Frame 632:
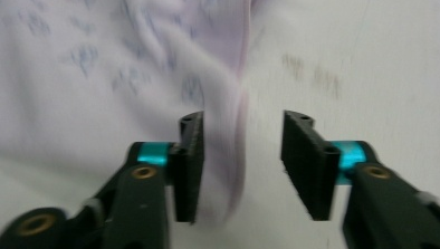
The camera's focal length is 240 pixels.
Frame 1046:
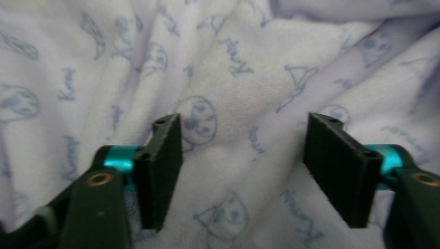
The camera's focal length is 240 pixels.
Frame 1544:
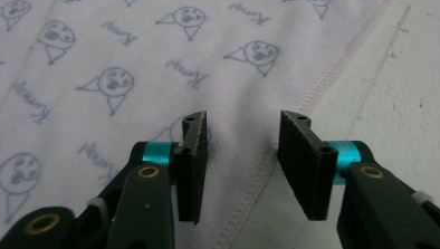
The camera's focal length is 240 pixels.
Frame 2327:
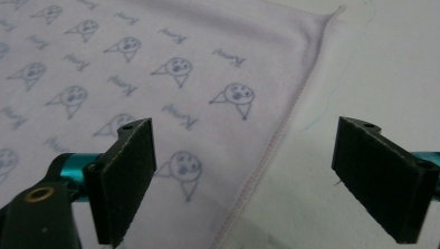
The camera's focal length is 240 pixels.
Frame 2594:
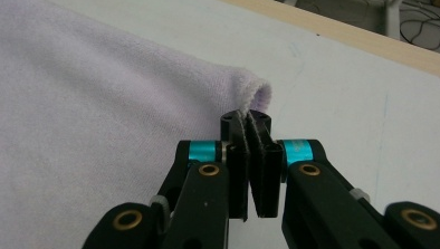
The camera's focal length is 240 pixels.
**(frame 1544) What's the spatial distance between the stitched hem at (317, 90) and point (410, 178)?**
The 3D distance between the stitched hem at (317, 90) and point (410, 178) comes to 5.6 centimetres.

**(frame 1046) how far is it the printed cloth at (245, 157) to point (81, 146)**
The distance separating the printed cloth at (245, 157) and point (81, 146) is roughly 7.9 centimetres.

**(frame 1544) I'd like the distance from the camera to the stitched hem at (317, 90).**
Along the camera's viewing axis, the stitched hem at (317, 90) is 12.5 centimetres out.

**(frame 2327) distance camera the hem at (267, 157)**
The camera is separated from the hem at (267, 157) by 14.7 centimetres.

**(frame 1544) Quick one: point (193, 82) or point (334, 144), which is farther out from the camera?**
Of point (334, 144) and point (193, 82), the more distant from the viewpoint is point (193, 82).

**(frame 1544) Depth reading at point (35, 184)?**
Along the camera's viewing axis, point (35, 184) is 10.6 centimetres out.

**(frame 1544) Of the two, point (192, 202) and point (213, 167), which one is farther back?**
Of point (192, 202) and point (213, 167), the camera is farther from point (213, 167).

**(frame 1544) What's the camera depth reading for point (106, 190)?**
From where the picture was taken, point (106, 190) is about 6.6 centimetres away.

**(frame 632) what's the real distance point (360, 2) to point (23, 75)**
The straight-line distance between point (360, 2) and point (23, 75) is 27.9 centimetres.

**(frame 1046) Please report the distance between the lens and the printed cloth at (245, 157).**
The image puts the printed cloth at (245, 157) at a depth of 11.4 centimetres.

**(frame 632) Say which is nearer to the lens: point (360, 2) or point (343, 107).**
Of point (343, 107) and point (360, 2), the one nearer the lens is point (343, 107).

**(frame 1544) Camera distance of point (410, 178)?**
The image puts point (410, 178) at a depth of 10.4 centimetres.

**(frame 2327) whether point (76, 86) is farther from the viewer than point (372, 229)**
yes

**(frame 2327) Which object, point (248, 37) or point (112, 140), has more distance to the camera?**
Between point (248, 37) and point (112, 140), the object deeper in the scene is point (248, 37).

